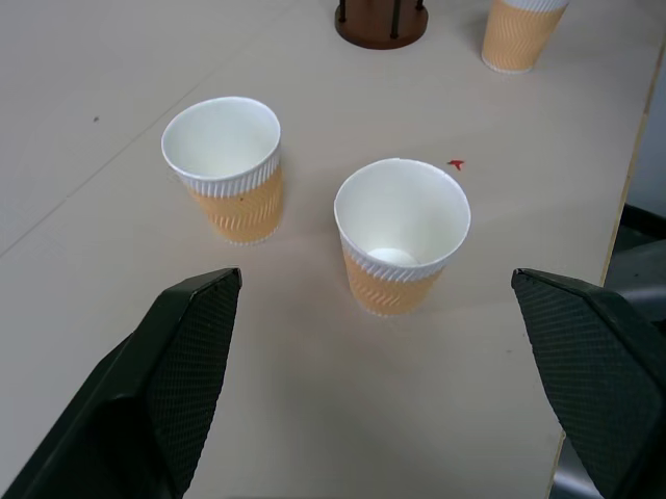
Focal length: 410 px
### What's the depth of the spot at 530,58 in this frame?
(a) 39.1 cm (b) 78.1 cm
a

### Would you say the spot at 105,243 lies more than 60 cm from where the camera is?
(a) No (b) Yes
a

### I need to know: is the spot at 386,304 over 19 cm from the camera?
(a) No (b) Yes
b

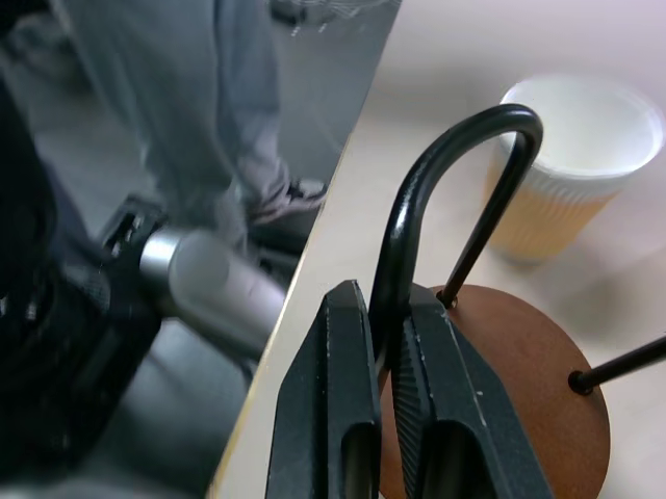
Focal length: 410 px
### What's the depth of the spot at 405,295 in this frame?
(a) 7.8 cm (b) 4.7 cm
a

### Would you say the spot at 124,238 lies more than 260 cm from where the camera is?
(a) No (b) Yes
a

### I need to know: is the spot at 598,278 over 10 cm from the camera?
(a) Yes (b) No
a

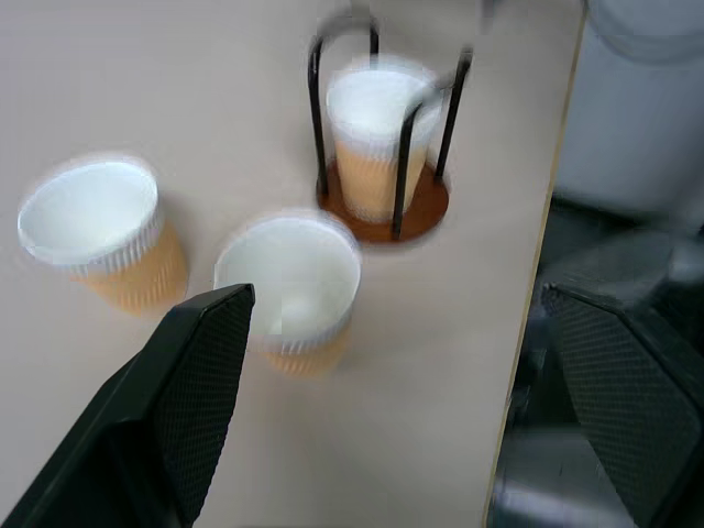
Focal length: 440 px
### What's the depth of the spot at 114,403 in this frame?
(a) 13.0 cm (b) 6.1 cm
b

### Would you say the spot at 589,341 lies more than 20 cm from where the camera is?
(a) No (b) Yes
a

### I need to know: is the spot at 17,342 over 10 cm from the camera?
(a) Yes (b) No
a

